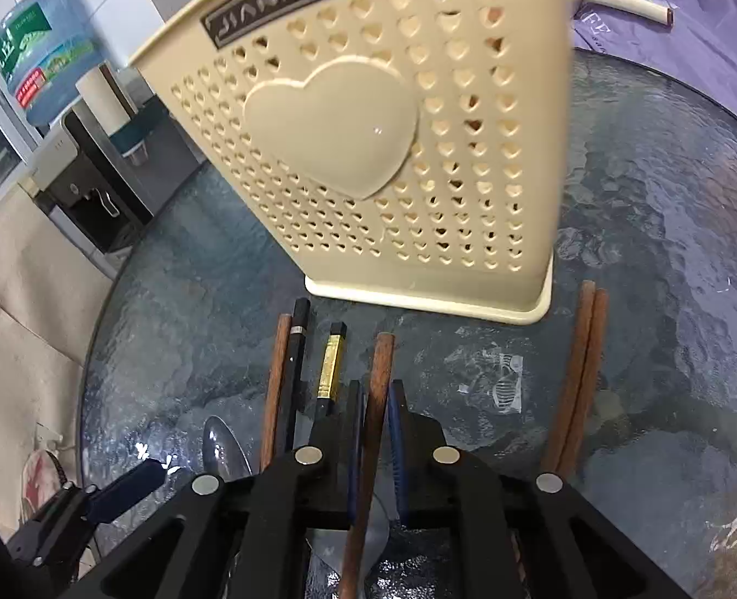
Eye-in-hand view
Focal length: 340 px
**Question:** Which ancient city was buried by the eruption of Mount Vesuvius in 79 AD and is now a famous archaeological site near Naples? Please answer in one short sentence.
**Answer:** The city was Pompeii.

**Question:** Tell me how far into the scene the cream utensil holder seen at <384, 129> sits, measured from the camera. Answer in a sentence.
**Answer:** The distance from the camera to the cream utensil holder seen at <384, 129> is 8.3 centimetres.

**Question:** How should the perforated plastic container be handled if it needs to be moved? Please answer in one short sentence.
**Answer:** It should be gripped gently by its rim or side and kept upright so that it does not tip over.

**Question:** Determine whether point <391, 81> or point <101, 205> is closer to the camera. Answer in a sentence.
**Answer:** Of the two, point <391, 81> and point <101, 205>, the one nearest the camera is point <391, 81>.

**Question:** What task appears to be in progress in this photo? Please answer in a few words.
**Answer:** Picking up and sorting chopsticks.

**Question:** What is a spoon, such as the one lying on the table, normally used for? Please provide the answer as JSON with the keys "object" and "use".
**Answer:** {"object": "spoon", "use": "scooping, stirring and eating food"}

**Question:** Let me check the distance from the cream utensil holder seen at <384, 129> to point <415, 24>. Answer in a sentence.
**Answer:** From the cream utensil holder seen at <384, 129> to point <415, 24> it is 3.2 centimetres.

